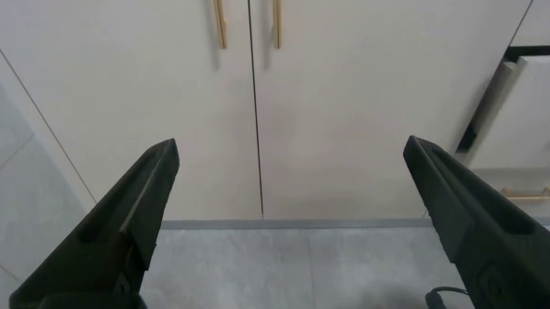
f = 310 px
[request] Which object, the point at (456, 45) or the point at (462, 125), has more distance to the camera?
[reply] The point at (462, 125).
[request] Which object, the point at (449, 302) or the point at (342, 60), has more distance to the camera?
[reply] The point at (449, 302).
[request] Which object, the point at (77, 46) or the point at (446, 133), has more distance to the camera?
[reply] The point at (446, 133).
[request] How far does the point at (496, 103) lie from the point of view of this shot (inches)?
[reply] 21.6 inches.
